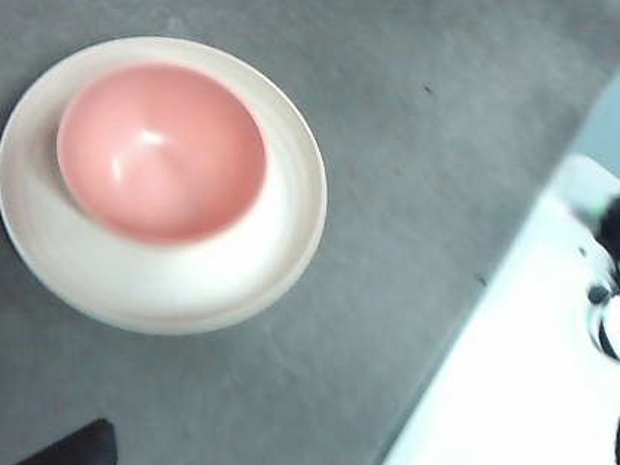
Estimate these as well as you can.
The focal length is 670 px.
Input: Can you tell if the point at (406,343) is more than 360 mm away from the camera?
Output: Yep
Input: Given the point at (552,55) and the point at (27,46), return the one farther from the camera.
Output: point at (552,55)
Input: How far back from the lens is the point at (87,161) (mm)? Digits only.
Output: 434
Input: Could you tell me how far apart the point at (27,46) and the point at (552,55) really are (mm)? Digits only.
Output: 421
